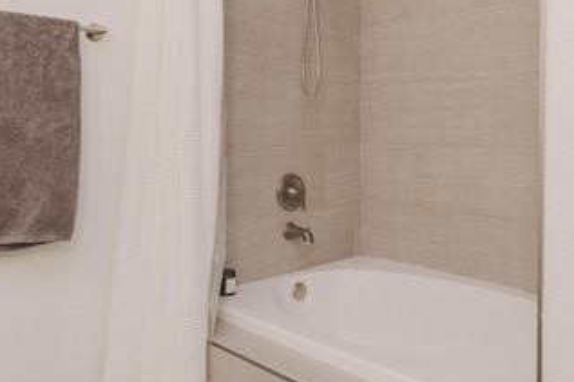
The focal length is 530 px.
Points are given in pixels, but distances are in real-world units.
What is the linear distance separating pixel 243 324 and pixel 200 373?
0.19 metres

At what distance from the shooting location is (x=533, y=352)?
1.69 m

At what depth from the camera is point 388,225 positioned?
2324mm

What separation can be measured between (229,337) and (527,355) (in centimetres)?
96

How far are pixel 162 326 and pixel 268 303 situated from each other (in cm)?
38

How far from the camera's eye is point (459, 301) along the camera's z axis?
195 cm

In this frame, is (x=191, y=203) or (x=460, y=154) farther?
(x=460, y=154)

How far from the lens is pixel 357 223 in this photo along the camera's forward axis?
2444 mm

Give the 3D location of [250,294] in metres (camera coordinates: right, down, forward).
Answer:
(-0.12, 0.36, 1.98)

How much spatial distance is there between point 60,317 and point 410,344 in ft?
3.99

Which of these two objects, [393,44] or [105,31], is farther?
[393,44]

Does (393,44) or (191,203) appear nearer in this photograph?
(191,203)

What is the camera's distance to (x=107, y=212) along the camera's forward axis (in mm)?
1812

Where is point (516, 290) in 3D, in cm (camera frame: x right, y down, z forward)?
(84, 36, 187)

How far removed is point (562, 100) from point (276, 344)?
112cm

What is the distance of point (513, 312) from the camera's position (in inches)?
70.6

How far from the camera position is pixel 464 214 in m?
2.02

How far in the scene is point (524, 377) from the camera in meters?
1.63

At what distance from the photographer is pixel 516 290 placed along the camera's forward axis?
187 cm

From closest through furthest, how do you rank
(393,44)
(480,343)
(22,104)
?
(22,104)
(480,343)
(393,44)

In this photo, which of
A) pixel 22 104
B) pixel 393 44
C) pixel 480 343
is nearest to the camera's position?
pixel 22 104

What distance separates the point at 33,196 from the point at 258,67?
896 millimetres

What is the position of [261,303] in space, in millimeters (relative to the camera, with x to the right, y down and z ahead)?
(-74, 380, 1908)
